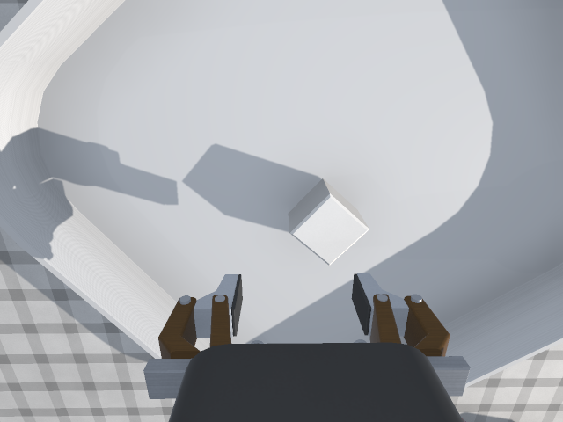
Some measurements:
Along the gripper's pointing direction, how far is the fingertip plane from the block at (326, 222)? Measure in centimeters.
1.9
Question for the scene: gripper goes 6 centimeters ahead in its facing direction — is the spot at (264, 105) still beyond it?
No.
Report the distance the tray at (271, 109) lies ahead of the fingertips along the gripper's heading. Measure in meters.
0.050
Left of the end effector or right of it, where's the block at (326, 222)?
right
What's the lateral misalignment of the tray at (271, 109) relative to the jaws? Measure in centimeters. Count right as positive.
-1.4
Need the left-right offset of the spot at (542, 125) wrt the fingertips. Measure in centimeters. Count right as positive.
+14.5
